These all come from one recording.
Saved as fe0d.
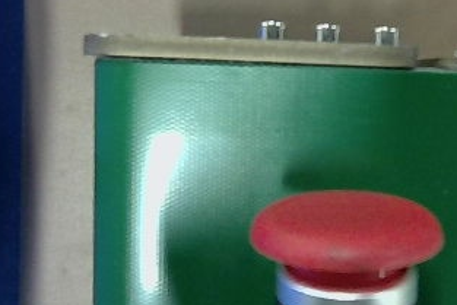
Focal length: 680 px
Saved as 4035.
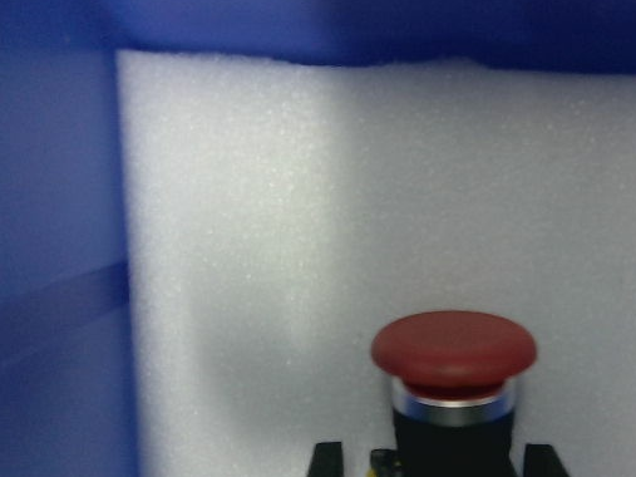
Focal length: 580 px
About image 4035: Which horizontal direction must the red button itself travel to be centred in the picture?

left

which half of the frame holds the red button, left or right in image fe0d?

right

